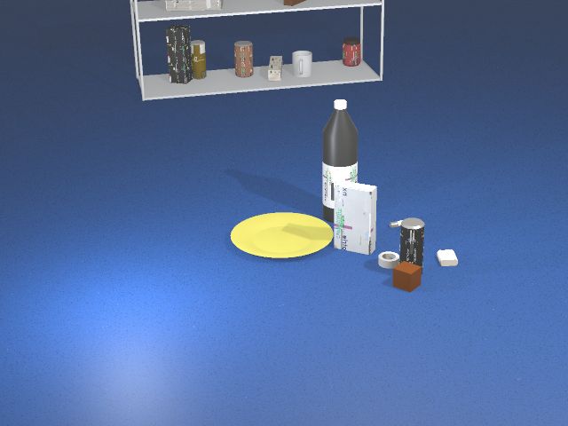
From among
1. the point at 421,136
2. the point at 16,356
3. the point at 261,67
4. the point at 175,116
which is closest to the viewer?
the point at 16,356

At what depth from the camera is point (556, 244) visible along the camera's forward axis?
95.20 inches

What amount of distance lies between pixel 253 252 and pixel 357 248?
0.815 feet

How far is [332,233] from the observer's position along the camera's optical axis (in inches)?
96.59

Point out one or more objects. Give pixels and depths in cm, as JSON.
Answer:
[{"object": "bottle", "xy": [338, 154], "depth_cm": 246.8}, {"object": "can", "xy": [412, 241], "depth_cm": 222.9}]

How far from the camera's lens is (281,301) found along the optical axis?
2.20m

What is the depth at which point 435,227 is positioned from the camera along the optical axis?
8.251ft

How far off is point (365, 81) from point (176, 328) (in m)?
1.75

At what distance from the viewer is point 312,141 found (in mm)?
3077

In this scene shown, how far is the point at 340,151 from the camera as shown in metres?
2.46

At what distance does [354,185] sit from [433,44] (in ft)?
6.07

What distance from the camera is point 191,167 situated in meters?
2.91

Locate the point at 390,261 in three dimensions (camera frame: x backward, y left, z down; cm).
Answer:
(-231.6, -24.5, 11.2)

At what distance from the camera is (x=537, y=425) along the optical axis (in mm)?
1781

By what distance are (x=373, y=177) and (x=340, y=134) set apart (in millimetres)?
394

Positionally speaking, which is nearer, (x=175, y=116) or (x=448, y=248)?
(x=448, y=248)

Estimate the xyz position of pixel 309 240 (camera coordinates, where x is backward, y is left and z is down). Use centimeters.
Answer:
(-245.6, -6.2, 6.6)

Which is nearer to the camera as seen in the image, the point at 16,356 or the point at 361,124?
the point at 16,356
